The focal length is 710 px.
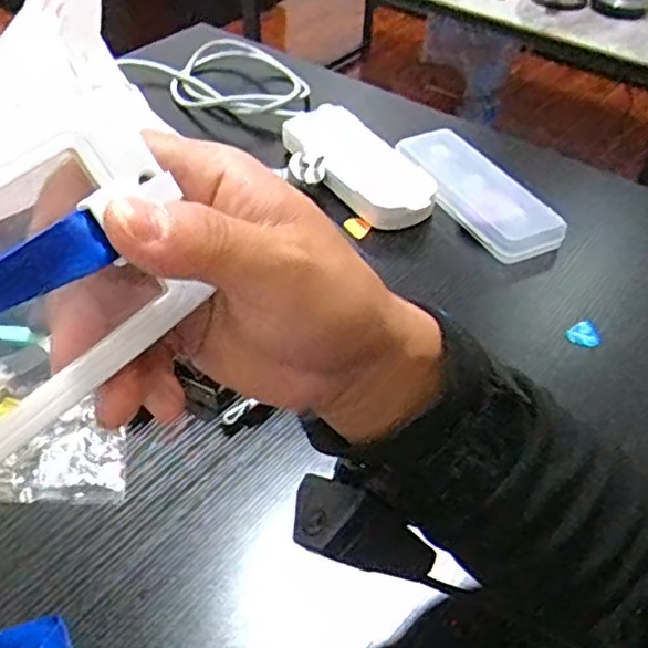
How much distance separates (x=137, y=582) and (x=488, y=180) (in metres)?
0.476

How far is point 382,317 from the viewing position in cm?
24.5

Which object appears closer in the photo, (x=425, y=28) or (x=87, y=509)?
(x=87, y=509)

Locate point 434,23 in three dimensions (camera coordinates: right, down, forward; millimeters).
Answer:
(324, -885, 2116)

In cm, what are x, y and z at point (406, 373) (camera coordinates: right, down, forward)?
(3.0, 1.8, 26.4)

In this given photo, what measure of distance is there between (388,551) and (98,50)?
55.4 cm

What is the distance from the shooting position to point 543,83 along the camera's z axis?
7.155 ft

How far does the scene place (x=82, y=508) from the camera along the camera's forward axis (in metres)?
0.440

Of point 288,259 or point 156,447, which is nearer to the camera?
point 288,259

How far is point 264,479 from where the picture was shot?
46.3 centimetres

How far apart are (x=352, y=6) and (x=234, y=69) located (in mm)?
1764

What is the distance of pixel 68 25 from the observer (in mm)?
612

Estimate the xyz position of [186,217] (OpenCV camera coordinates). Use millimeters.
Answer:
(-38, -30, 198)

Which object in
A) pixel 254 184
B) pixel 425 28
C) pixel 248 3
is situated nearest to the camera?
pixel 254 184

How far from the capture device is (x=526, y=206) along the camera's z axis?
652mm

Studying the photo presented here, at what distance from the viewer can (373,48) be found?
8.420 feet

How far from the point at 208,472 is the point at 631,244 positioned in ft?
1.761

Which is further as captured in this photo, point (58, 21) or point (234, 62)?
point (234, 62)

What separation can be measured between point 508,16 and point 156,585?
63.54 inches

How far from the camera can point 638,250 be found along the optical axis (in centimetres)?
77.2

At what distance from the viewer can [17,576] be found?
1.314 feet

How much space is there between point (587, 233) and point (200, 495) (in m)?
0.536

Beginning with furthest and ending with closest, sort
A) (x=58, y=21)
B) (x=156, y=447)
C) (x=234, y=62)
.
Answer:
(x=234, y=62) > (x=58, y=21) > (x=156, y=447)
